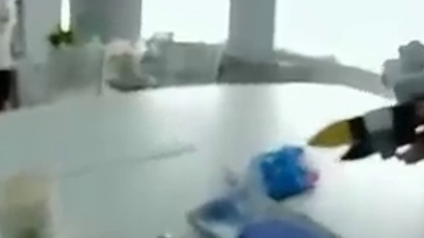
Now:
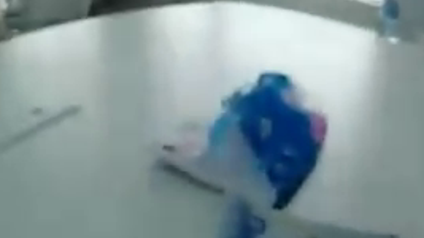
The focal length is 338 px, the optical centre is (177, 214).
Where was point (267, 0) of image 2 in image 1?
[370, 87]
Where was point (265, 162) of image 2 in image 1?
[267, 183]
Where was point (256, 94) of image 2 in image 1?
[275, 155]
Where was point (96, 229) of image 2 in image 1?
[190, 194]
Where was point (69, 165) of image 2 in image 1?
[184, 172]
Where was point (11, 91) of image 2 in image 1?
[156, 131]
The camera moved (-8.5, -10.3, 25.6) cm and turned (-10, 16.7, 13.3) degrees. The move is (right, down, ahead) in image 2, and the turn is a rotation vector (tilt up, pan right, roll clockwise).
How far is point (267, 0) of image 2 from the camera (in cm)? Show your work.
Match in image 1: (370, 87)
Lens distortion: too large to triangulate
Estimated depth ≈ 176.2 cm
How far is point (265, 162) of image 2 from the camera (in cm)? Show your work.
Match in image 1: (267, 183)
Lens distortion: small
Without the rotation = (267, 183) rotated by (10, -16.7, -13.3) degrees = (152, 115)
Parallax in x = 152 − 265 = -113 px
Pixels from centre = 152 − 177 = -25 px
Depth = (focal length × move right − pixels from centre × move ahead) ÷ parallax = (338 × (-8.5) − (-25) × 25.6) ÷ (-113) = (-2873 − (-640)) ÷ (-113) = -2233 ÷ (-113) = 19.8 cm
